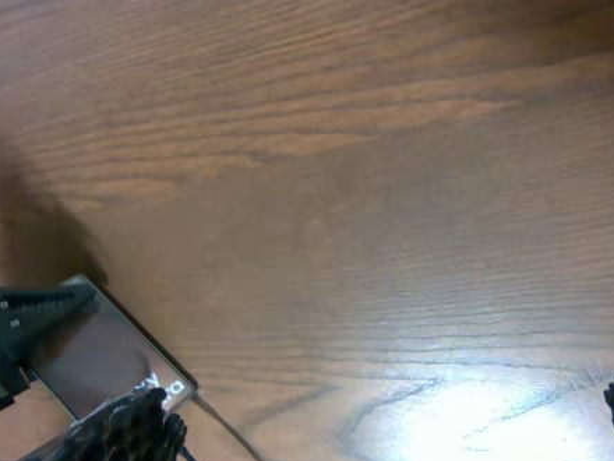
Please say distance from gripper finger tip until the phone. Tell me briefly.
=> Roughly 383 mm.
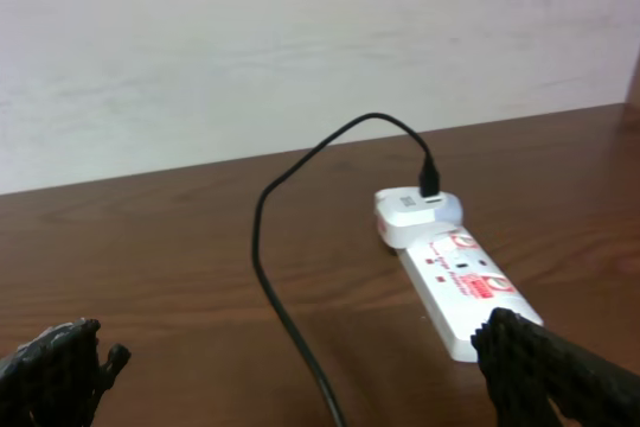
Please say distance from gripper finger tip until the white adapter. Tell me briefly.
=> Roughly 244 mm.
